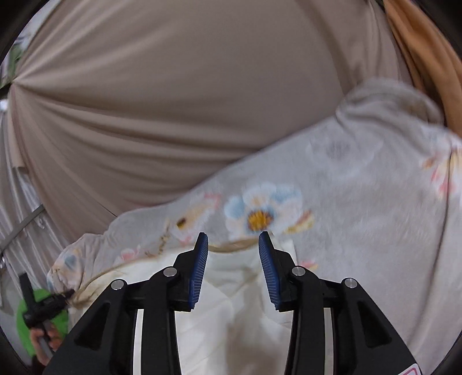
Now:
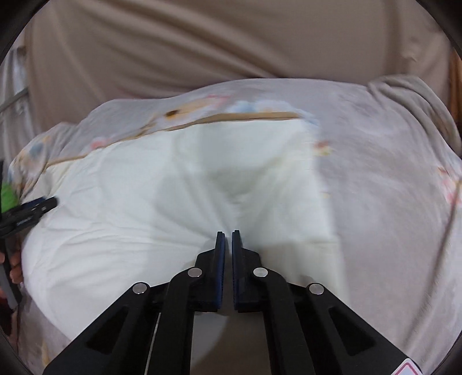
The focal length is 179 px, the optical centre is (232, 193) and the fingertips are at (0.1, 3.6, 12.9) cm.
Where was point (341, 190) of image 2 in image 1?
[327, 256]
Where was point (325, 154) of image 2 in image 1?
[310, 225]
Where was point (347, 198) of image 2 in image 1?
[333, 262]
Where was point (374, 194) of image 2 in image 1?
[358, 245]
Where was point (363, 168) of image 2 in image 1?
[345, 224]
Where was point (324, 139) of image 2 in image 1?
[307, 208]
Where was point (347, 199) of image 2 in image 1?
[333, 263]
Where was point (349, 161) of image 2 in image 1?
[331, 223]
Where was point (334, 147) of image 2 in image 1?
[317, 214]
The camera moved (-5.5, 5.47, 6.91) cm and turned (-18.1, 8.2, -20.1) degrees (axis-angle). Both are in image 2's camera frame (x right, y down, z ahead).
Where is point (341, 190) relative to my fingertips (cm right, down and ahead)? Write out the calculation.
Same point in image 1: (327, 256)
Lens distortion: too large to triangulate
Estimated depth ~ 18.6 cm
Right of the camera ~ 13.0 cm
Down from the camera ~ -0.4 cm
From the fingertips = (right, down, depth) - fingertips = (13.0, -0.4, 18.6) - (0.1, 3.6, 12.9) = (12.9, -4.0, 5.7) cm
Between the fingers? no
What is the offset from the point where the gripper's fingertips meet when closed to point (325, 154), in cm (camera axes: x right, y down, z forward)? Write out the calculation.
Same point in image 1: (310, 225)
Lens distortion: too large to triangulate
Estimated depth ~ 22.6 cm
Right of the camera ~ 13.2 cm
Down from the camera ~ -5.7 cm
From the fingertips = (right, down, depth) - fingertips = (13.2, -5.7, 22.6) - (0.1, 3.6, 12.9) = (13.1, -9.3, 9.7) cm
Between the fingers? no
